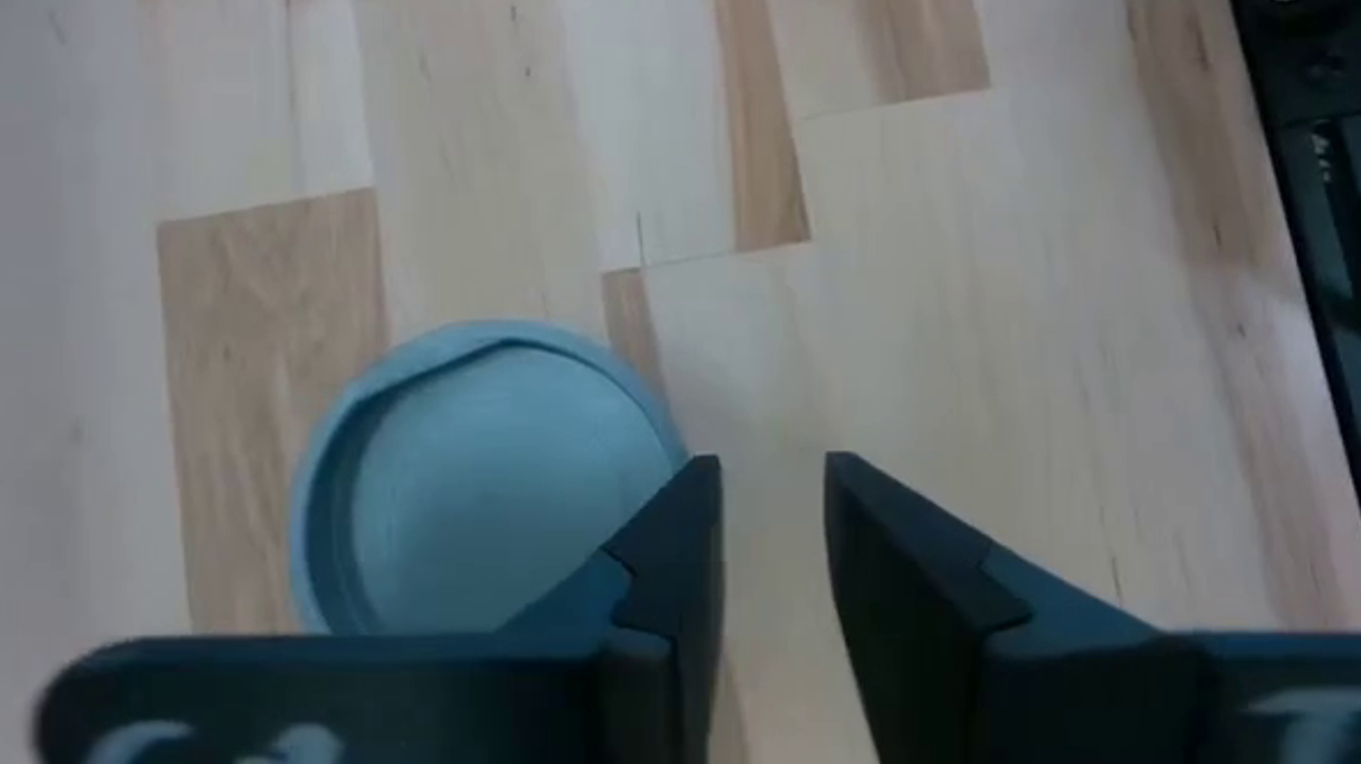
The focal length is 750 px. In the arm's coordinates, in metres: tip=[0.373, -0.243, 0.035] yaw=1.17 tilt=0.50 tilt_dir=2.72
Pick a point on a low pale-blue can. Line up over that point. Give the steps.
Low pale-blue can: at (470, 484)
Spot straight below the gripper: (756, 485)
Gap right in the image ~ -0.047 m
Gap up in the image ~ 0.001 m
Image right, in the arm's axes = (cos(yaw), sin(yaw)) = (cos(1.17), sin(1.17)) = (0.390, 0.921)
Image up, in the arm's axes = (-sin(yaw), cos(yaw)) = (-0.921, 0.390)
Move = gap right * image right + gap up * image up = -0.047 * (0.390, 0.921) + 0.001 * (-0.921, 0.390) = (-0.019, -0.043) m
Target = tip + move = (0.373, -0.243) + (-0.019, -0.043) = (0.354, -0.286) m
Length of the move = sqrt((-0.019)**2 + (-0.043)**2) = 0.047 m
Lined up already (within 0.02 m)? 0.047 >= 0.02, so no
